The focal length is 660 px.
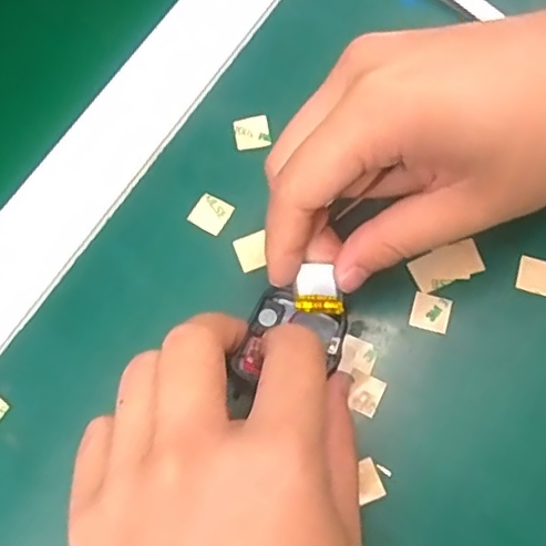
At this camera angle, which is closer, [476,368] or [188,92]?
[476,368]

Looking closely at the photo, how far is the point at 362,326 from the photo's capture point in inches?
10.55

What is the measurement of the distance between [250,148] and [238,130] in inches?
0.46

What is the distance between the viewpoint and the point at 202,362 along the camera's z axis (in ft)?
0.64

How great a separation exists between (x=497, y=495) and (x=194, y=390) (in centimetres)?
13.3

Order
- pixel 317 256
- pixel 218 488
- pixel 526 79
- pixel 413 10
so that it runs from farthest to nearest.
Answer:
pixel 413 10, pixel 317 256, pixel 526 79, pixel 218 488

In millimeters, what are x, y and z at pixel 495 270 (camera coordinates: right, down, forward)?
(94, -1, 274)

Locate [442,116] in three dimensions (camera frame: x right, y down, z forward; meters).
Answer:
(0.051, -0.047, 0.195)

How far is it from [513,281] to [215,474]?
0.530ft

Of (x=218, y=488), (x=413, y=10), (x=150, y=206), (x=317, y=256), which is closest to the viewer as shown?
(x=218, y=488)

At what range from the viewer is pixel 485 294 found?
27.1 cm

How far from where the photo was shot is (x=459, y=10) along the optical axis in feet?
1.03

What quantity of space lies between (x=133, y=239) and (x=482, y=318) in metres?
0.15

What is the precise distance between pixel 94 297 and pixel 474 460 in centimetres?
16.8

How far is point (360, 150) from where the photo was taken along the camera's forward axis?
0.659 feet

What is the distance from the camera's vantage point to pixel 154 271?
28.5 centimetres

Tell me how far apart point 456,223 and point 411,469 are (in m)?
0.10

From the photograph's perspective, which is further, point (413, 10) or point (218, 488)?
point (413, 10)

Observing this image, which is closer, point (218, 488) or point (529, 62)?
point (218, 488)

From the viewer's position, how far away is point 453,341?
26.5 cm

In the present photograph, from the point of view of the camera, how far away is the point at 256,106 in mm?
302

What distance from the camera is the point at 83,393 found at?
10.64 inches

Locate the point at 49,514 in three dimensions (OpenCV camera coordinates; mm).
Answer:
(-85, 92, 251)
